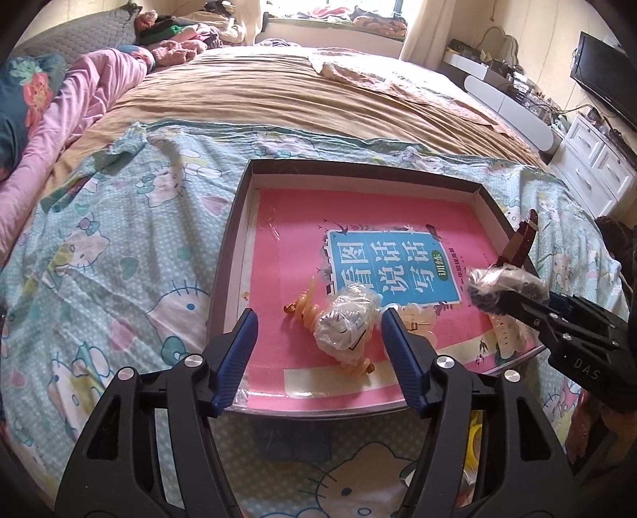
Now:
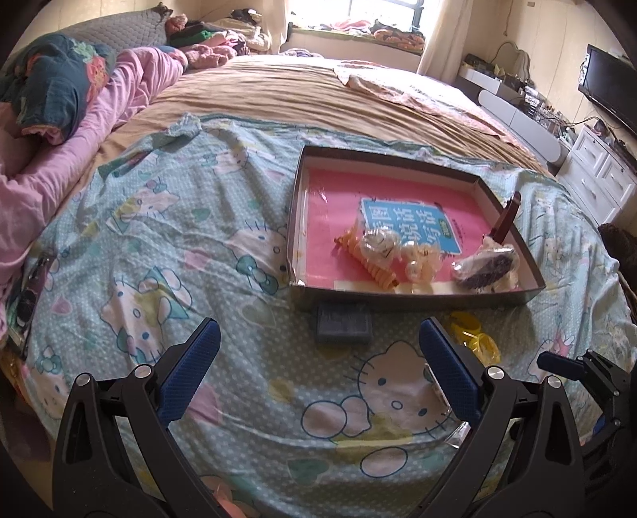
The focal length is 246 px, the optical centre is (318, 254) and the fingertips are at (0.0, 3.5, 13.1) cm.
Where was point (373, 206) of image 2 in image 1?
[343, 242]
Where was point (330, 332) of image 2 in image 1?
[275, 454]
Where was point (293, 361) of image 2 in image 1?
[237, 474]
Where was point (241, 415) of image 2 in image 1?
out of view
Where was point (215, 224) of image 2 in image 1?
[141, 283]
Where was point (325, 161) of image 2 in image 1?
[280, 178]
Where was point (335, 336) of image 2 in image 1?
[283, 457]
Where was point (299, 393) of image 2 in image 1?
[248, 506]
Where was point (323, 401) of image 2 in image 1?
[276, 513]
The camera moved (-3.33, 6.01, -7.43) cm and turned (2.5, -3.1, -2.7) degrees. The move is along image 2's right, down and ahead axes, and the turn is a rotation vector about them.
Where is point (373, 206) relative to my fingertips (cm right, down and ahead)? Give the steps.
In image 1: (343, 242)
Lens distortion: small
With the camera's turn undone = (343, 242) rotated by (-2.5, 3.1, 2.7) degrees = (357, 254)
Parallax in y = 254 - 206 = 48 px
Pixels from centre = 254 - 254 = 0 px
Depth = (focal length * move down - pixels from centre * move ahead) / parallax = (246 * 6.01 - 0 * (-7.43)) / 48 = (1478.46 - 0) / 48 = 1478.46 / 48 = 30.8 cm
Right of the camera: about 7.1 cm
Down from the camera: about -6.2 cm
From the fingertips = (right, down, depth) - fingertips = (7.1, -6.2, 30.8) - (0.0, 3.5, 13.1) = (7.1, -9.7, 17.7) cm
Is that point where the fingertips would close? no
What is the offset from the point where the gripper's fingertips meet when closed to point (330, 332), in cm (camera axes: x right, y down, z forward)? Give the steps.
In image 1: (275, 454)
Lens distortion: too large to triangulate
Depth: about 17.3 cm
Right of the camera: about 0.9 cm
Down from the camera: about 5.7 cm
From the fingertips = (right, down, depth) - fingertips = (0.9, 5.7, 17.3) - (0.0, 3.5, 13.1) = (0.9, 2.2, 4.2) cm
Is that point where the fingertips would close? no
